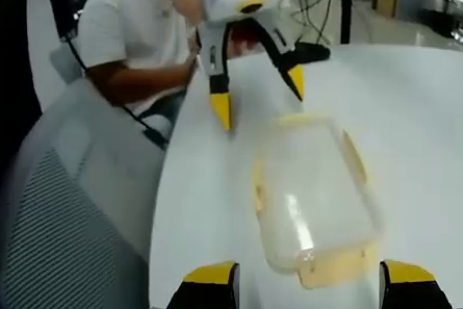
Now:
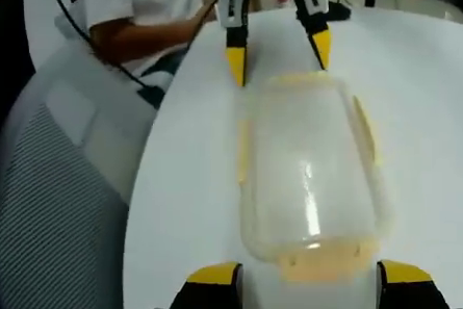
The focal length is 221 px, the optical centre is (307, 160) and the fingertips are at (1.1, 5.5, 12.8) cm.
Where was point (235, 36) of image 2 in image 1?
[218, 83]
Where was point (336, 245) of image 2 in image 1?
[344, 252]
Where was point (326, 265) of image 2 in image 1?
[338, 270]
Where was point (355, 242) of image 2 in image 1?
[359, 249]
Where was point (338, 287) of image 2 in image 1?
[351, 287]
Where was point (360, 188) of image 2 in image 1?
[356, 205]
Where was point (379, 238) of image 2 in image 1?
[378, 243]
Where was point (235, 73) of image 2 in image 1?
[221, 118]
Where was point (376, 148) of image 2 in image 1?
[366, 171]
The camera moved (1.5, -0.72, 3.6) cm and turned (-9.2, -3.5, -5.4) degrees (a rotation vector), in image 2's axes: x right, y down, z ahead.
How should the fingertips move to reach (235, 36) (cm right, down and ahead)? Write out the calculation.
In image 1: (218, 83)
Lens distortion: too large to triangulate
Depth ≈ 19.4 cm
Right of the camera ≈ -7.5 cm
Down from the camera ≈ -12.8 cm
From the fingertips = (right, down, depth) − fingertips = (-7.5, -12.8, 19.4) − (1.1, 5.5, 12.8) = (-8.6, -18.3, 6.6) cm
Between the fingers? no
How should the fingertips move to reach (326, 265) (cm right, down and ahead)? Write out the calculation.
In image 1: (338, 270)
Lens distortion: too large to triangulate
Depth ≈ 14.0 cm
Right of the camera ≈ 1.3 cm
Down from the camera ≈ 7.3 cm
From the fingertips = (right, down, depth) − fingertips = (1.3, 7.3, 14.0) − (1.1, 5.5, 12.8) = (0.2, 1.8, 1.2) cm
Between the fingers? maybe
